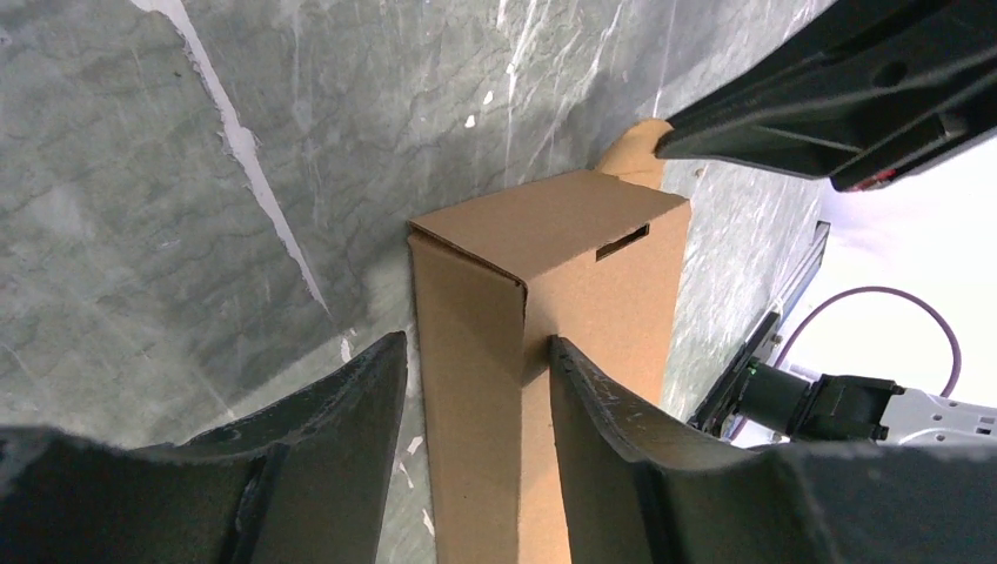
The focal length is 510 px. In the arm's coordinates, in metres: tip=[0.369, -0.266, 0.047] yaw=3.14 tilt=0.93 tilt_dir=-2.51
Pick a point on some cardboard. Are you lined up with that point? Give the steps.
Cardboard: at (548, 259)
Spot straight below the gripper: (476, 344)
Gap right in the image ~ 0.015 m
Gap up in the image ~ 0.026 m
Image right, in the arm's axes = (cos(yaw), sin(yaw)) = (cos(3.14), sin(3.14)) = (-1.000, 0.002)
Image up, in the arm's axes = (-sin(yaw), cos(yaw)) = (-0.002, -1.000)
Move = gap right * image right + gap up * image up = 0.015 * (-1.000, 0.002) + 0.026 * (-0.002, -1.000) = (-0.015, -0.026) m
New position = tip + move = (0.369, -0.266) + (-0.015, -0.026) = (0.354, -0.292) m
Length of the move = sqrt((-0.015)**2 + (-0.026)**2) = 0.030 m
Lined up (within 0.02 m)? 0.030 >= 0.02, so no
